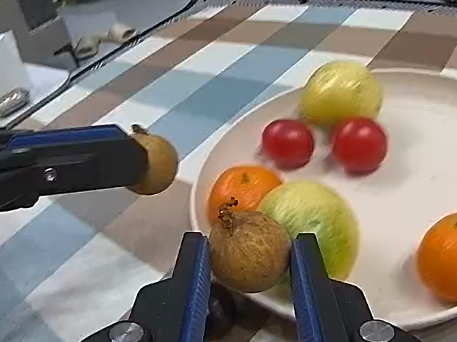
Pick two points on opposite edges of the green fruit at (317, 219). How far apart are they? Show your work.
Actual span ≈ 4.7 cm
Endpoints: (280, 185), (356, 255)
Apparent span = √((356 - 280)² + (255 - 185)²) = 103 px
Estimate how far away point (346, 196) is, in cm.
25.9
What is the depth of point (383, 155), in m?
0.260
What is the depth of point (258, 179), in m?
0.237
